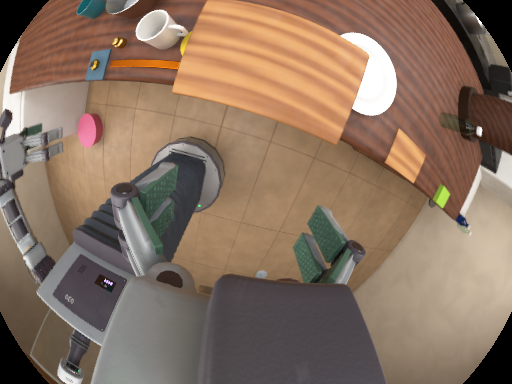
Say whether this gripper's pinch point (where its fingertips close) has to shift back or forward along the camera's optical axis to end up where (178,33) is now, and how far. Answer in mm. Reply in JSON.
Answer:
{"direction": "forward", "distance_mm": 131}

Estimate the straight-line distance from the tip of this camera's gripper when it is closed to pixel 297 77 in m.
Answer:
0.36

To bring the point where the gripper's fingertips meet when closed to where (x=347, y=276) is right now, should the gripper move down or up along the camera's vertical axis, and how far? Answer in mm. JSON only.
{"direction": "down", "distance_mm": 28}

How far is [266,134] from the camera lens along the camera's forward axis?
131.8 centimetres

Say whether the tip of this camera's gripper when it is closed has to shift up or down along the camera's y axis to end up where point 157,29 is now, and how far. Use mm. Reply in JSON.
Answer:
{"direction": "up", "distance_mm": 461}

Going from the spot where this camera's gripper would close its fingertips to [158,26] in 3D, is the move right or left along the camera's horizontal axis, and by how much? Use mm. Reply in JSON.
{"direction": "left", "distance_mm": 252}

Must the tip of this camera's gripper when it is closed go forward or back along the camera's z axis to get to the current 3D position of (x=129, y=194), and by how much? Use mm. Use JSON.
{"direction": "back", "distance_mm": 69}

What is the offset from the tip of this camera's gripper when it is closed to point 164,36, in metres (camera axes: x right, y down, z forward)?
(-0.203, -0.380, 0.102)

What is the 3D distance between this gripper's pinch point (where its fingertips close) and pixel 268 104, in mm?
324

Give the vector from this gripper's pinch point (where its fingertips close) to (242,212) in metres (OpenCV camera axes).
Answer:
(-0.121, 0.183, 1.511)

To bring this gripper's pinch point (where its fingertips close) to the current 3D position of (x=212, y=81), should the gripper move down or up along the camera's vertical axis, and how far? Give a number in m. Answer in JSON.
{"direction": "up", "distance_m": 0.280}

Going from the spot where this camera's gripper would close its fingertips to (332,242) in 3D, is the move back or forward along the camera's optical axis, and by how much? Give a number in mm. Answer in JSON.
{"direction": "back", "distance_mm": 33}

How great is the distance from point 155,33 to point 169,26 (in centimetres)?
11.2

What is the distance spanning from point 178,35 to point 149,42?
8.0cm

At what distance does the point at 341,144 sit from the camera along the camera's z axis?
136.2cm

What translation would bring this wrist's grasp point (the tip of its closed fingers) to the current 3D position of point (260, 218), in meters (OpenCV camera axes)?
(0.056, 0.248, 1.551)

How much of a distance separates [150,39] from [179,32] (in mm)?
97

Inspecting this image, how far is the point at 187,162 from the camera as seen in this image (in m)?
1.01

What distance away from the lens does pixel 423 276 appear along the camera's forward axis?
1.39 metres

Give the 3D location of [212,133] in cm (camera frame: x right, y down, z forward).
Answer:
(-35.3, -47.5, 129.6)
